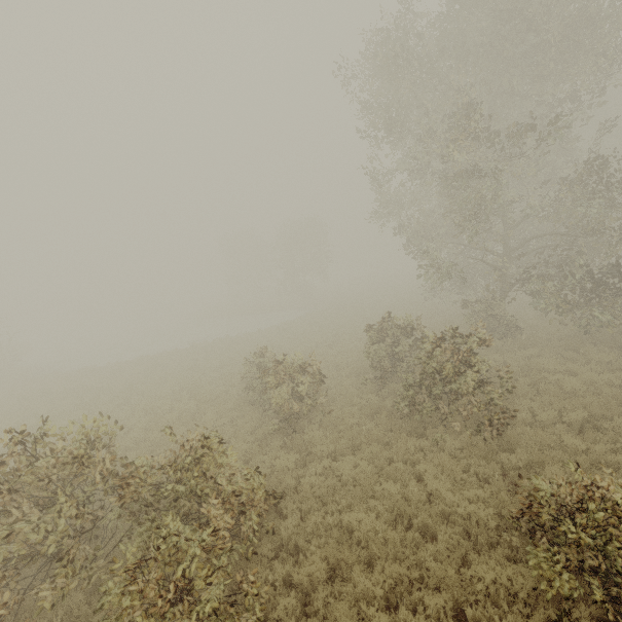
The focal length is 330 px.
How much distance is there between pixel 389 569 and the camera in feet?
18.0

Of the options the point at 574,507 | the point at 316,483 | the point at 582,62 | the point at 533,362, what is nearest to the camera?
the point at 574,507

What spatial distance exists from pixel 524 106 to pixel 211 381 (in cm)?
2327

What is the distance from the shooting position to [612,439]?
26.2 feet

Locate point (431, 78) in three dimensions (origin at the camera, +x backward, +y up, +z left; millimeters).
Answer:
(-14739, 10359, -5366)

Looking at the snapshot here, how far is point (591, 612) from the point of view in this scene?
4.56 m

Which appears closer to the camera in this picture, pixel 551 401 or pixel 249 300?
pixel 551 401

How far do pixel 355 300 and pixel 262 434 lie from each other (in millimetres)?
28740

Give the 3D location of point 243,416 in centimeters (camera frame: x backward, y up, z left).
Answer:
(-1299, -420, 269)

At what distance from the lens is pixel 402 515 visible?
667cm

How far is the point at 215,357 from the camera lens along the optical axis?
889 inches

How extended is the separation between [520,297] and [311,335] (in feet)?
54.1

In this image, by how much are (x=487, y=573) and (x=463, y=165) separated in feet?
50.3

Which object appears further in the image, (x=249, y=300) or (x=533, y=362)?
(x=249, y=300)

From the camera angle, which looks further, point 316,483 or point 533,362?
point 533,362

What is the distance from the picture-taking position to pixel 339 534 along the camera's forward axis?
6496 mm

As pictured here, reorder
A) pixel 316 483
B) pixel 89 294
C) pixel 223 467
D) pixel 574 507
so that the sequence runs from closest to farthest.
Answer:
pixel 574 507 < pixel 223 467 < pixel 316 483 < pixel 89 294

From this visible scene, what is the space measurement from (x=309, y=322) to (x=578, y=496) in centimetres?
2519

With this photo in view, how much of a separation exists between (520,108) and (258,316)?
32717mm

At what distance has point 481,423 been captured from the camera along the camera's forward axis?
9800 mm
